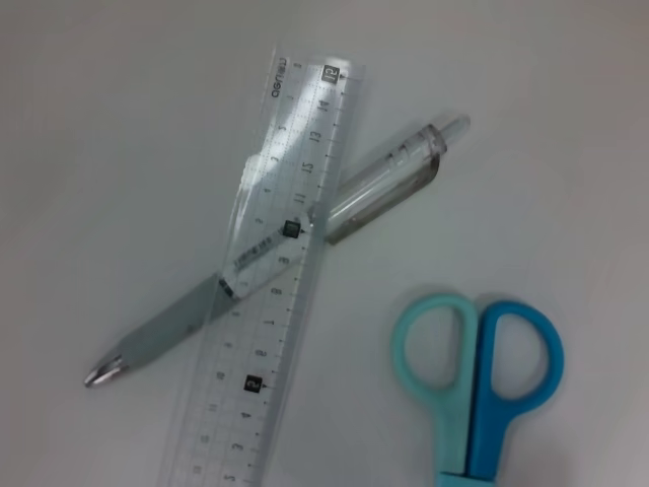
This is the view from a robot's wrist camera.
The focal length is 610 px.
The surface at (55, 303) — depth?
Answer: Around 20.8 centimeters
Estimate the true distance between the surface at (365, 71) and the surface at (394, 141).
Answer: Around 2.7 centimeters
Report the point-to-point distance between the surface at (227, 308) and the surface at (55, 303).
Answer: Around 6.0 centimeters
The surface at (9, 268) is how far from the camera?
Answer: Around 21.0 centimeters
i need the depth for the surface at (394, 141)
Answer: Around 20.8 centimeters
